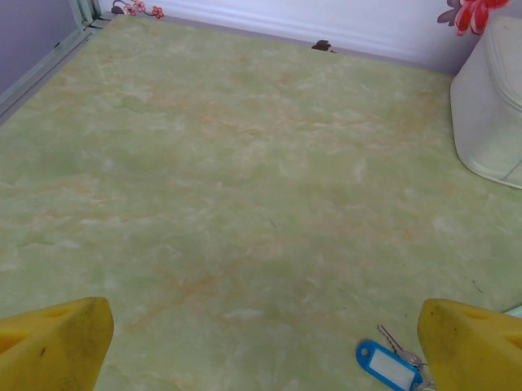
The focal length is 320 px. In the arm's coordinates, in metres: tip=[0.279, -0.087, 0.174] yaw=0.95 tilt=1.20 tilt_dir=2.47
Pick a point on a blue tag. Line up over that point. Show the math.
Blue tag: pixel (379, 362)
Going straight down, the gripper lands at: (233, 386)
Error right in the image ≈ 0.106 m
Error up in the image ≈ 0.018 m
Image right, in the arm's axes = (cos(yaw), sin(yaw)) = (cos(0.95), sin(0.95)) = (0.582, 0.813)
Image up, in the arm's axes = (-sin(yaw), cos(yaw)) = (-0.813, 0.582)
Move = error right × image right + error up × image up = 0.106 × (0.582, 0.813) + 0.018 × (-0.813, 0.582) = (0.047, 0.097) m
Target = tip + move = (0.279, -0.087) + (0.047, 0.097) = (0.326, 0.010) m
Length of the move = √(0.047² + 0.097²) = 0.108 m
Lined up before moving (within 0.02 m)? 0.108 ≥ 0.02, so no
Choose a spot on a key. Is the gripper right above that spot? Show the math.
Key: pixel (410, 358)
Going straight down, the gripper lands at: (233, 386)
Error right in the image ≈ 0.134 m
Error up in the image ≈ 0.023 m
Image right, in the arm's axes = (cos(yaw), sin(yaw)) = (cos(0.95), sin(0.95)) = (0.582, 0.813)
Image up, in the arm's axes = (-sin(yaw), cos(yaw)) = (-0.813, 0.582)
Move = error right × image right + error up × image up = 0.134 × (0.582, 0.813) + 0.023 × (-0.813, 0.582) = (0.059, 0.122) m
Target = tip + move = (0.279, -0.087) + (0.059, 0.122) = (0.338, 0.035) m
Length of the move = √(0.059² + 0.122²) = 0.136 m
Lined up (within 0.02 m)? 0.136 ≥ 0.02, so no
